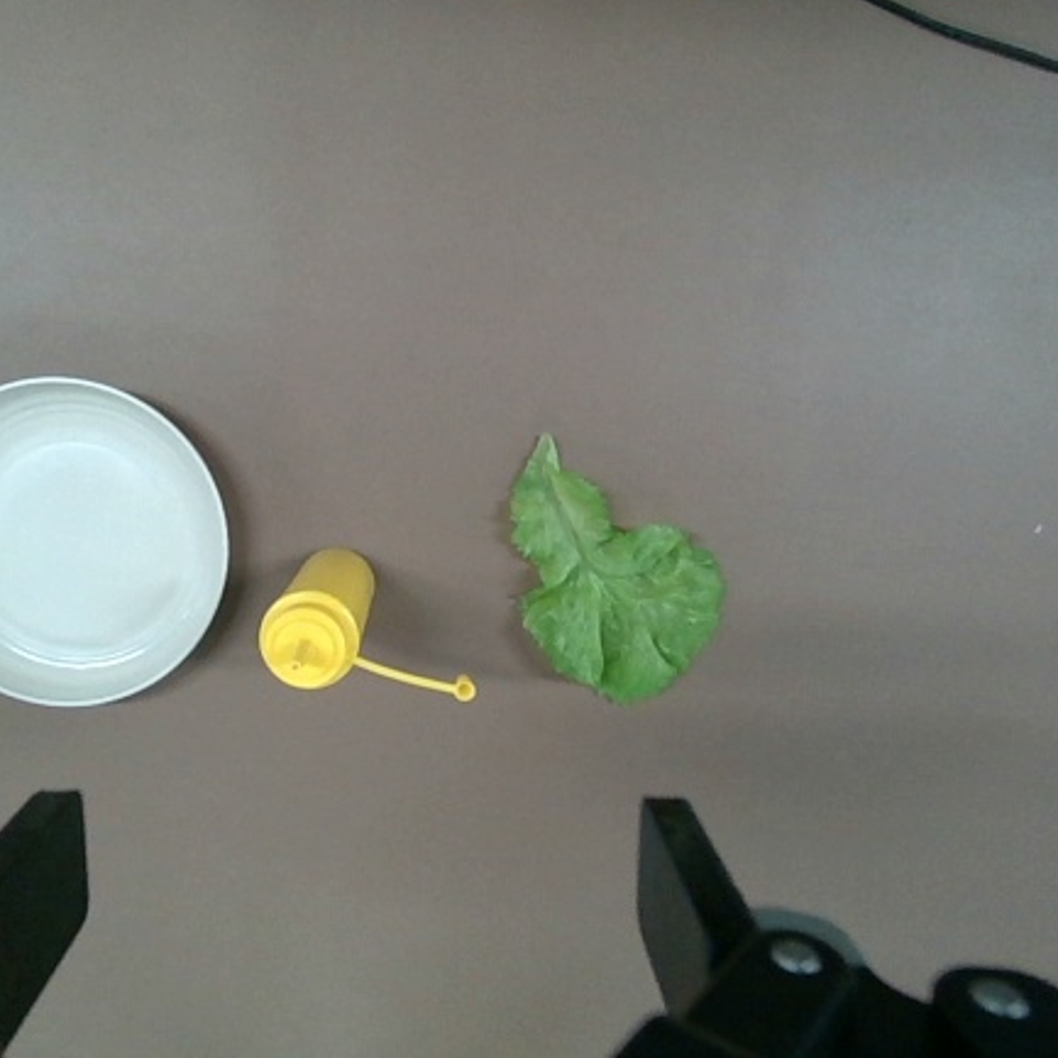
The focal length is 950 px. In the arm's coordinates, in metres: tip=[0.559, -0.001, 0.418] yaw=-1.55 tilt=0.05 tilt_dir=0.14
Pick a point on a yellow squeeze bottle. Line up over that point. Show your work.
Yellow squeeze bottle: at (311, 631)
Going straight down, the gripper lands at: (414, 524)
Error right in the picture ≈ -0.045 m
Error up in the picture ≈ -0.030 m
Picture right, in the arm's axes = (cos(yaw), sin(yaw)) = (cos(-1.55), sin(-1.55)) = (0.021, -1.000)
Picture up, in the arm's axes = (-sin(yaw), cos(yaw)) = (1.000, 0.021)
Move = error right × picture right + error up × picture up = -0.045 × (0.021, -1.000) + (-0.030) × (1.000, 0.021) = (-0.031, 0.044) m
New position = tip + move = (0.559, -0.001) + (-0.031, 0.044) = (0.528, 0.043) m
Distance to move = √((-0.031)² + 0.044²) = 0.054 m
Lined up already (within 0.02 m)? 0.054 ≥ 0.02, so no
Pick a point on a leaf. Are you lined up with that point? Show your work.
Leaf: at (619, 612)
Going straight down, the gripper lands at: (414, 524)
Error right in the picture ≈ 0.123 m
Error up in the picture ≈ -0.053 m
Picture right, in the arm's axes = (cos(yaw), sin(yaw)) = (cos(-1.55), sin(-1.55)) = (0.021, -1.000)
Picture up, in the arm's axes = (-sin(yaw), cos(yaw)) = (1.000, 0.021)
Move = error right × picture right + error up × picture up = 0.123 × (0.021, -1.000) + (-0.053) × (1.000, 0.021) = (-0.050, -0.124) m
New position = tip + move = (0.559, -0.001) + (-0.050, -0.124) = (0.509, -0.125) m
Distance to move = √((-0.050)² + (-0.124)²) = 0.134 m
Lined up (within 0.02 m)? 0.134 ≥ 0.02, so no
